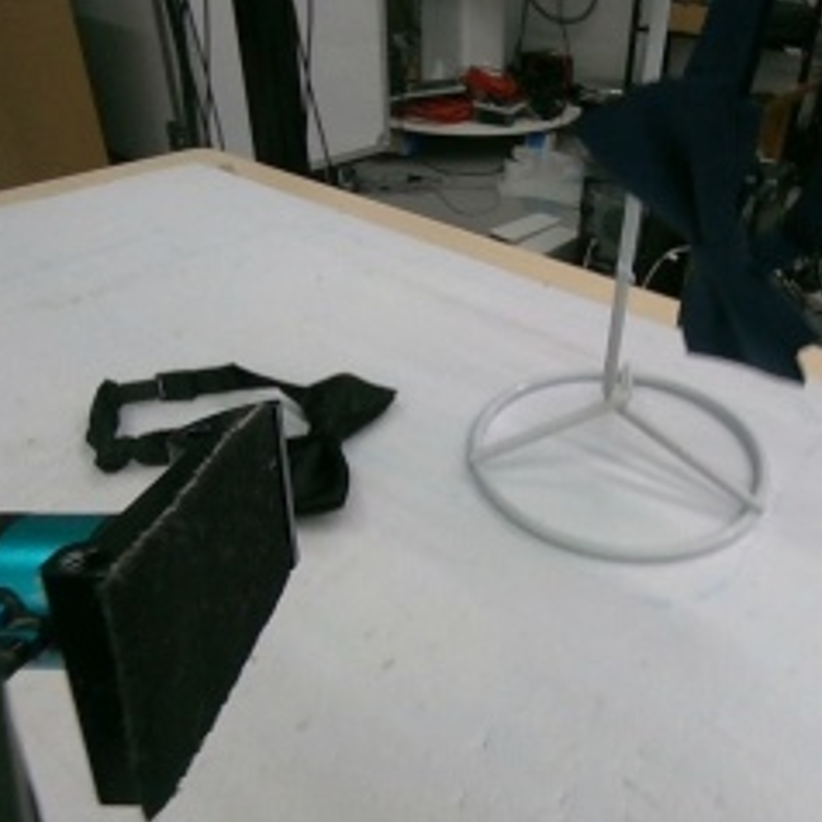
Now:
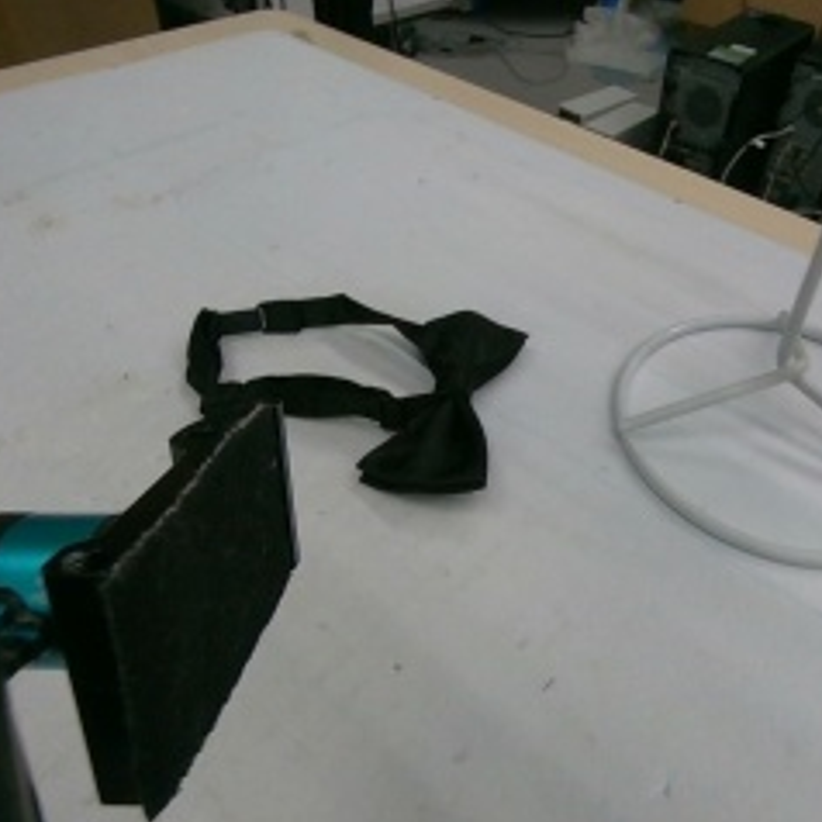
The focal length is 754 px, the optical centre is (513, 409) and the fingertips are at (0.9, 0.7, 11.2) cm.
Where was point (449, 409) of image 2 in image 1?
[318, 448]
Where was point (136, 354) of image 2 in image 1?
[41, 422]
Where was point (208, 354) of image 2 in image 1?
[108, 416]
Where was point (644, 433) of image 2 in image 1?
[493, 464]
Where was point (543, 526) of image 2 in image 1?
[397, 541]
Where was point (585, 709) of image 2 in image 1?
[419, 682]
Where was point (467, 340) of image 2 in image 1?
[342, 395]
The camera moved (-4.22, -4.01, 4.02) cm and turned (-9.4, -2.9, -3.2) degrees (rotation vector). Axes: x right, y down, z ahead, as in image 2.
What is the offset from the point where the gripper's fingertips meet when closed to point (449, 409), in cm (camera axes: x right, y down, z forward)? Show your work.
Same point in image 1: (318, 448)
Lens distortion: small
Corrected for the turn = (318, 448) rotated by (9.4, 2.9, 3.2) degrees = (359, 314)
Parallax in y = 314 − 409 = -95 px
Pixels from centre = 314 − 409 = -95 px
Depth = (focal length × move down − pixels from centre × move ahead) ÷ parallax = (754 × (-4.01) − (-95) × 4.02) ÷ (-95) = (-3023.54 − (-381.9)) ÷ (-95) = -2641.64 ÷ (-95) = 27.8 cm
Right of the camera = (x − centre x) × depth ÷ focal length = (449 − 513) × 27.8 ÷ 754 = -2.4 cm
Down from the camera = (y − centre y) × depth ÷ focal length = (409 − 409) × 27.8 ÷ 754 = 0.0 cm
From the fingertips = (right, down, depth) − fingertips = (-2.4, 0.0, 27.8) − (0.9, 0.7, 11.2) = (-3.3, -0.7, 16.6) cm
Would closing now pinch that exact spot? no
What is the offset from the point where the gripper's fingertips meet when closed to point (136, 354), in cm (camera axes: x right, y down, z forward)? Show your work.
Same point in image 1: (41, 422)
Lens distortion: small
Corrected for the turn = (41, 422) rotated by (9.4, 2.9, 3.2) degrees = (90, 274)
Parallax in y = 274 − 354 = -80 px
Pixels from centre = 274 − 409 = -135 px
Depth = (focal length × move down − pixels from centre × move ahead) ÷ parallax = (754 × (-4.01) − (-135) × 4.02) ÷ (-80) = (-3023.54 − (-542.7)) ÷ (-80) = -2480.84 ÷ (-80) = 31.0 cm
Right of the camera = (x − centre x) × depth ÷ focal length = (136 − 513) × 31.0 ÷ 754 = -15.5 cm
Down from the camera = (y − centre y) × depth ÷ focal length = (354 − 409) × 31.0 ÷ 754 = -2.3 cm
From the fingertips = (right, down, depth) − fingertips = (-15.5, -2.3, 31.0) − (0.9, 0.7, 11.2) = (-16.4, -3.0, 19.8) cm
Would closing now pinch that exact spot? no
